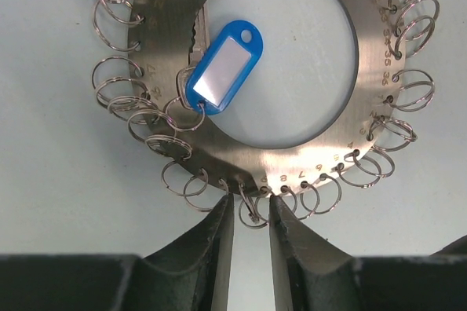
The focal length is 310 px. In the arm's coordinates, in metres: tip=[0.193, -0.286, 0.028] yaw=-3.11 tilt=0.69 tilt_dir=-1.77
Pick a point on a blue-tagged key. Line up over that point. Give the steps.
Blue-tagged key: at (232, 56)
Going straight down, the gripper lands at: (242, 189)
Offset right in the picture ≈ -0.005 m
Offset up in the picture ≈ 0.070 m
Picture right, in the arm's axes = (cos(yaw), sin(yaw)) = (cos(-3.11), sin(-3.11)) = (-1.000, -0.032)
Picture up, in the arm's axes = (-sin(yaw), cos(yaw)) = (0.032, -1.000)
Move = offset right * picture right + offset up * picture up = -0.005 * (-1.000, -0.032) + 0.070 * (0.032, -1.000) = (0.007, -0.070) m
Target = tip + move = (0.193, -0.286) + (0.007, -0.070) = (0.200, -0.356) m
Length of the move = sqrt(0.007^2 + (-0.070)^2) = 0.070 m
Lined up to begin with (within 0.02 m)? 0.070 >= 0.02, so no
